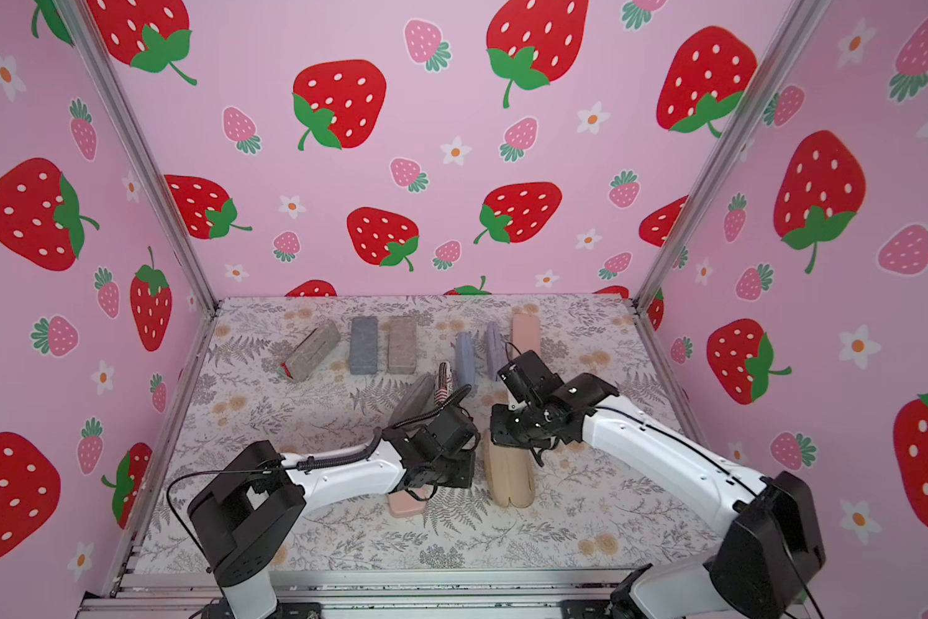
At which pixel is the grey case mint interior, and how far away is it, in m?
(401, 347), 1.105 m
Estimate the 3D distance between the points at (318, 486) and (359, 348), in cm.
62.3
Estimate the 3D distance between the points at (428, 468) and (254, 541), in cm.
27.8
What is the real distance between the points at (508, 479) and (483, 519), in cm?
9.6
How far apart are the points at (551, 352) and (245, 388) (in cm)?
74.8
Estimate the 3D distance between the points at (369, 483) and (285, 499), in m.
0.14
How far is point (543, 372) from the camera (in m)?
0.66
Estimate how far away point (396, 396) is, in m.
1.05
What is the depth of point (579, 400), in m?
0.59
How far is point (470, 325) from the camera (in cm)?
119.4
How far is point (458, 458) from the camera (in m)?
0.78
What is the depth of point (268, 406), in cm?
103.3
